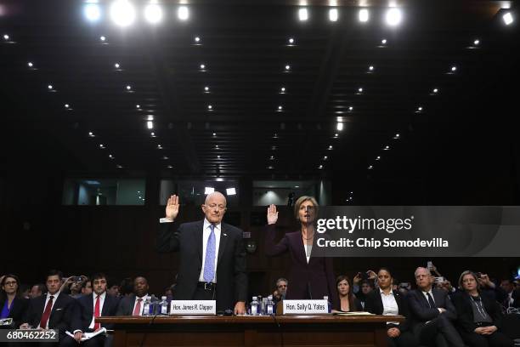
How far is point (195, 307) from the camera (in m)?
2.371
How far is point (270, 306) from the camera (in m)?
2.719
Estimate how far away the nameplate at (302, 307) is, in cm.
244.3
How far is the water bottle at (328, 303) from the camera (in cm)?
250.2
